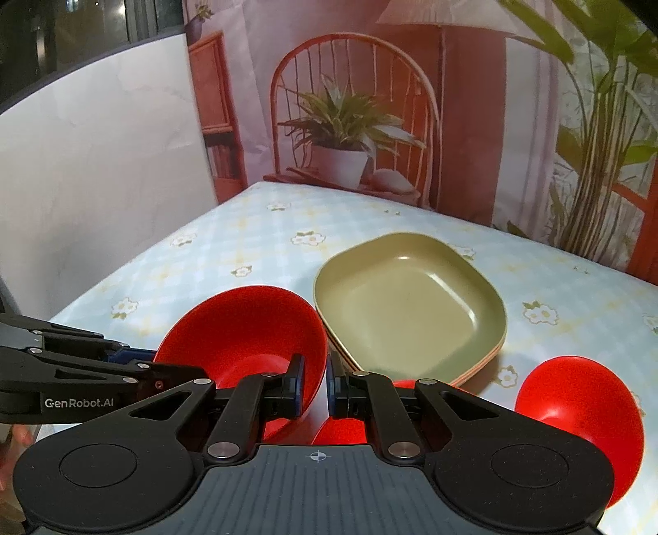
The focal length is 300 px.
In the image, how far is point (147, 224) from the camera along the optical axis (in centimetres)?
102.8

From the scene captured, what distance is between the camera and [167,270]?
39.3cm

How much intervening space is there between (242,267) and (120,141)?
864 mm

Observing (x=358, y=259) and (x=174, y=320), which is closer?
(x=358, y=259)

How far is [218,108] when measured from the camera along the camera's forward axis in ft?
2.41

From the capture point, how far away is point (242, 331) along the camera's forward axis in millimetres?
194

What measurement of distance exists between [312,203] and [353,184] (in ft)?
0.51

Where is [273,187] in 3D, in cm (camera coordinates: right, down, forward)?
(-8.4, -20.5, 60.4)

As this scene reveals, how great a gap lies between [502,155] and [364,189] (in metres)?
0.29

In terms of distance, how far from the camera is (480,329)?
23.4 cm

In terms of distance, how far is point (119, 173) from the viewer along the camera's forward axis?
2.845ft

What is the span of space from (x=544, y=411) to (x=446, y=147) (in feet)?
1.49

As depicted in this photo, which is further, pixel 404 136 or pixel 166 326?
pixel 404 136

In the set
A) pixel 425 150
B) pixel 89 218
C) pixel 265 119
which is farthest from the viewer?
pixel 89 218

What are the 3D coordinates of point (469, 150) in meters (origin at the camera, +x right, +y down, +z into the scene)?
(0.263, -0.234, 0.439)

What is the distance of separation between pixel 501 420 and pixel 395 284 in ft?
0.74

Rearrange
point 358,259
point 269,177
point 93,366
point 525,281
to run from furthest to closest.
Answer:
1. point 269,177
2. point 525,281
3. point 358,259
4. point 93,366

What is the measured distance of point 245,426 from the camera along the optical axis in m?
0.06

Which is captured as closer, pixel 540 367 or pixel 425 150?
pixel 540 367

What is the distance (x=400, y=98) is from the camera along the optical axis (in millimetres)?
457

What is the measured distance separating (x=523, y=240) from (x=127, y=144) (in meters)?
1.14

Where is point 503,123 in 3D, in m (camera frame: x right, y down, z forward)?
(0.300, -0.261, 0.371)

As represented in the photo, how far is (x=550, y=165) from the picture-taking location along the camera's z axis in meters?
0.35
